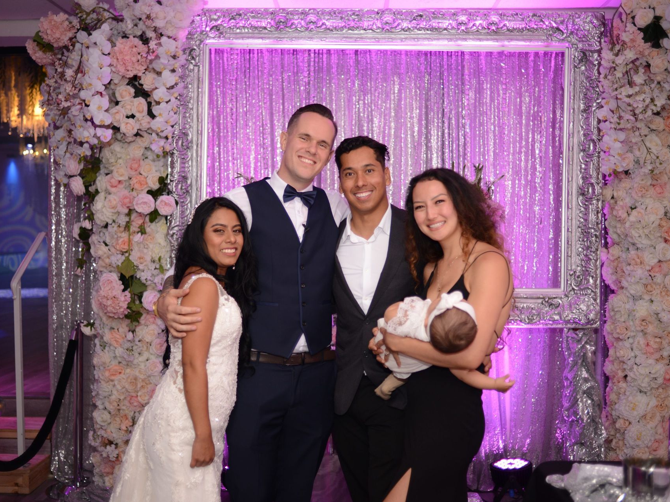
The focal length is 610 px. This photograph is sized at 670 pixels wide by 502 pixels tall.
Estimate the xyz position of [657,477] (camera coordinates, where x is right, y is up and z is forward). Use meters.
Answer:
(0.69, -0.49, 1.31)

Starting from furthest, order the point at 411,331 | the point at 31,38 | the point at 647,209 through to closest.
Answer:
the point at 31,38
the point at 647,209
the point at 411,331

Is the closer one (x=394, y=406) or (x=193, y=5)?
(x=394, y=406)

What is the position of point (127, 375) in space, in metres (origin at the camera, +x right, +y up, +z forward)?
(-1.20, -0.72, 3.50)

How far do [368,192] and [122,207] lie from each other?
5.36 ft

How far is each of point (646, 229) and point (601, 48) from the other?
111 centimetres

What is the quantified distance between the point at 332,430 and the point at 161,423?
79 centimetres

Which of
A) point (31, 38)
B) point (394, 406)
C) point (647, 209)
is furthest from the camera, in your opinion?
point (31, 38)

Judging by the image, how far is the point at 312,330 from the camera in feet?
8.05

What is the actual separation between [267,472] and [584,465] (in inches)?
49.6

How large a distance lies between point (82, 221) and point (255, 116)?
1.24m

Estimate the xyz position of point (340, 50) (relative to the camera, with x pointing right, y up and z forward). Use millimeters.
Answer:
(32, 1276, 3860)

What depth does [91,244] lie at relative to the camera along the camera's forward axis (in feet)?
11.6

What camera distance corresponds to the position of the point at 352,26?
3660mm

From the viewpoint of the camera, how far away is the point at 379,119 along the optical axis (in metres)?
3.88

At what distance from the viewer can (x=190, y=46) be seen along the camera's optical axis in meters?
3.62

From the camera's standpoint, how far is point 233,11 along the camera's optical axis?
12.0 ft

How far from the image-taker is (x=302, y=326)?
243 cm

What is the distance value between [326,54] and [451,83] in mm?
821

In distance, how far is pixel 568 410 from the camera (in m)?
3.69

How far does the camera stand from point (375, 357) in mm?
2324

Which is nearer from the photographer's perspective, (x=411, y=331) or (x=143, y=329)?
(x=411, y=331)
